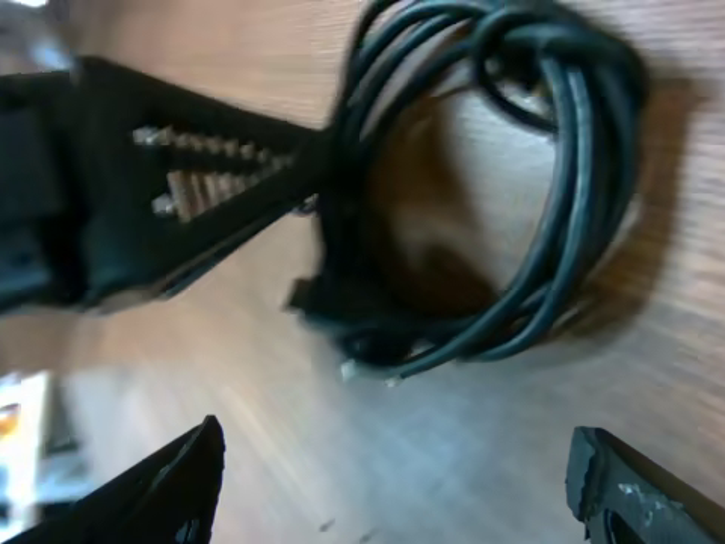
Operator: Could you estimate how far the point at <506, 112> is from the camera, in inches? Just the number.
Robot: 5.7
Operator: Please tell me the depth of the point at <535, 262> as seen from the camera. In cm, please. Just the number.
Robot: 12.6
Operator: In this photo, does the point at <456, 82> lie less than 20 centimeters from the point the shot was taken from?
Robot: yes
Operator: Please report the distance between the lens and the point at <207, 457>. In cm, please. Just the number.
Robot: 8.9
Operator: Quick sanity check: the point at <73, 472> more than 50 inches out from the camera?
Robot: yes
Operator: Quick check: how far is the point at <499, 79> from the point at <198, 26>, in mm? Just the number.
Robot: 320
